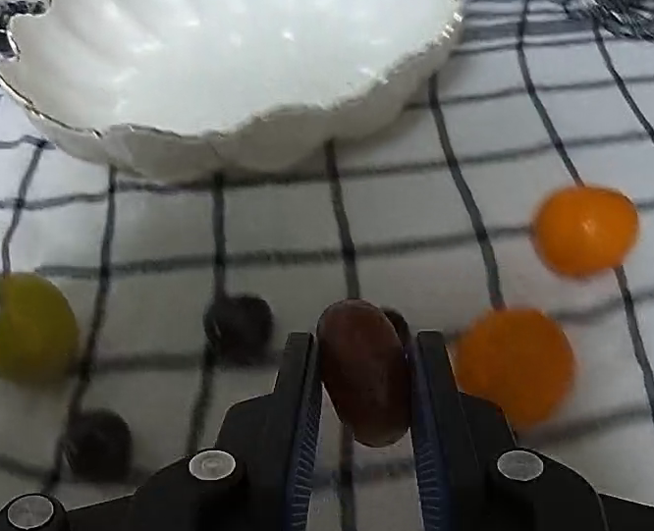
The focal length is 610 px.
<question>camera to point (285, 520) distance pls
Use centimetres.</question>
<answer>approximately 7.3 centimetres</answer>
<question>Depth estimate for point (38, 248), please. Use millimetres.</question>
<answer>approximately 296 millimetres</answer>
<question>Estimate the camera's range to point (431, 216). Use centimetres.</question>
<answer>approximately 28.6 centimetres</answer>
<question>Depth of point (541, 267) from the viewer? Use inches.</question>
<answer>approximately 10.2 inches</answer>
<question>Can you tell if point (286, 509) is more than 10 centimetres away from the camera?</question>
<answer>no</answer>
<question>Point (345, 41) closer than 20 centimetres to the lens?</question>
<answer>no</answer>
